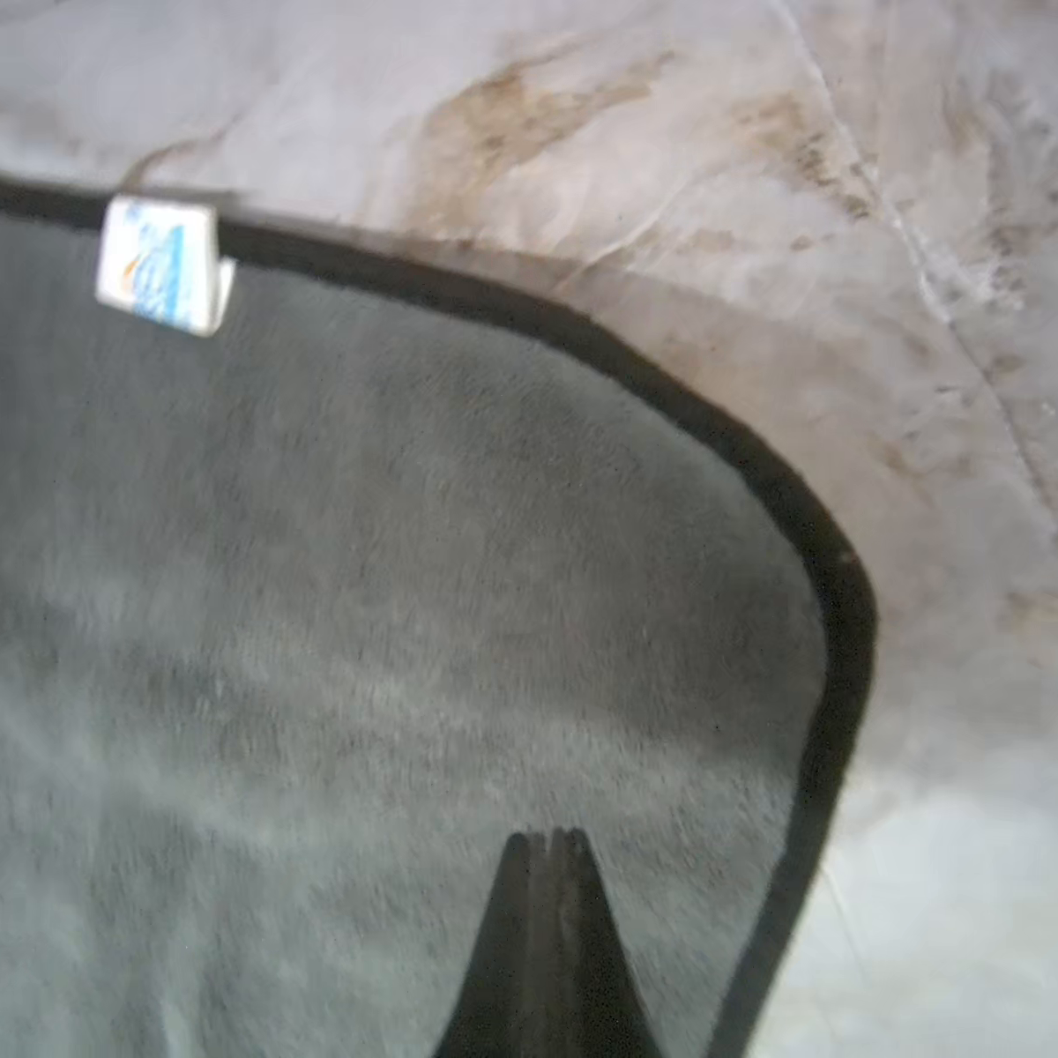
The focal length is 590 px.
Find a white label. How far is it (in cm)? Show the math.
Position in the image: (165, 273)
Opposite edges: (100, 252), (233, 275)
Apparent span = √((233 - 100)² + (275 - 252)²) = 135 px
Physical span ≈ 3.3 cm
Depth = focal length × physical span / apparent span = 590 × 3.3 / 135 = 14.4 cm
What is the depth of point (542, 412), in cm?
13.5
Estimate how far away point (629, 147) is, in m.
0.129
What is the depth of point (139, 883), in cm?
15.6
